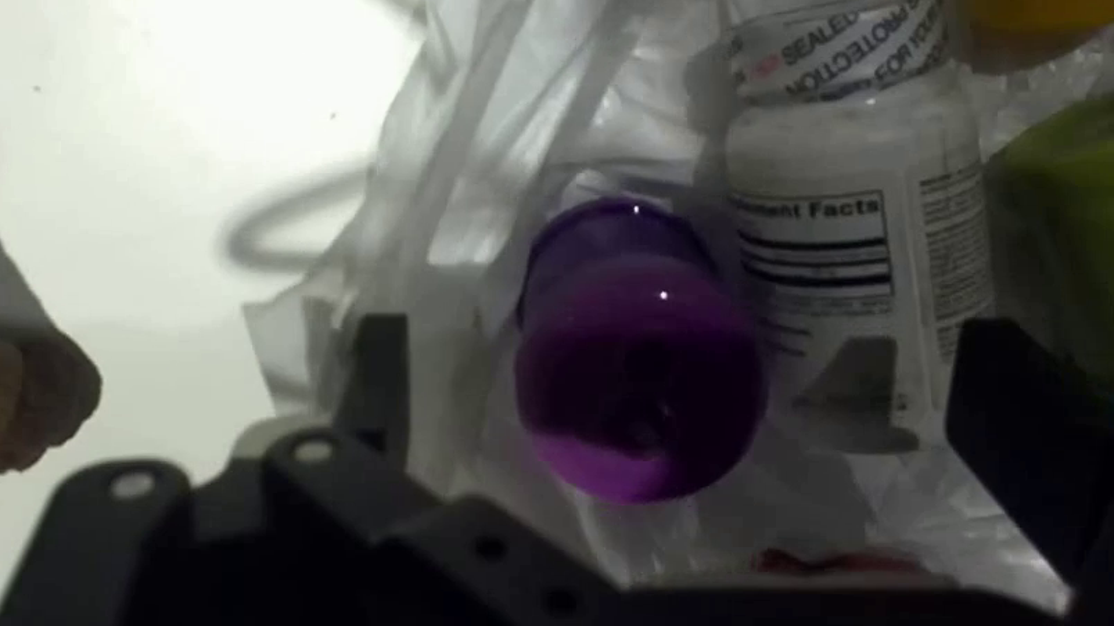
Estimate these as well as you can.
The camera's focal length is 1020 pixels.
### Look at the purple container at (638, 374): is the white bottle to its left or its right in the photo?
right

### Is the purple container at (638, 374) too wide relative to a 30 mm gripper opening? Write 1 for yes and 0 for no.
1

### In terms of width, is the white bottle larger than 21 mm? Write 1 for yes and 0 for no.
1

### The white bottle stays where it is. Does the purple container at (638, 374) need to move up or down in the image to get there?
up

